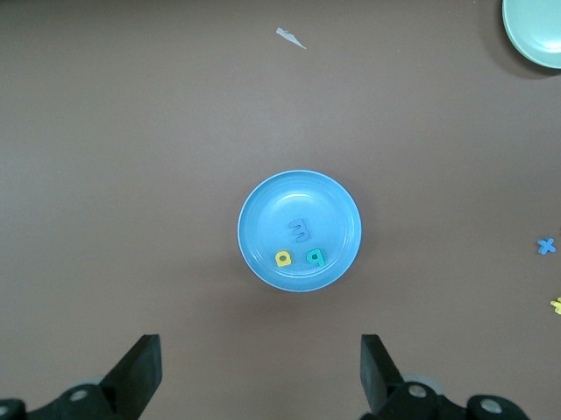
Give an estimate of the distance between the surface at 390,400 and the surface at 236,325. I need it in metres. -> Estimated: 0.51 metres.
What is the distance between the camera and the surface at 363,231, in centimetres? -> About 57 centimetres.
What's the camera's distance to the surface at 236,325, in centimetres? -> 58 centimetres.
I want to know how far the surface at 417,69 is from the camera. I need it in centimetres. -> About 54 centimetres.
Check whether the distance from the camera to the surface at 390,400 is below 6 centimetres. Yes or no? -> no
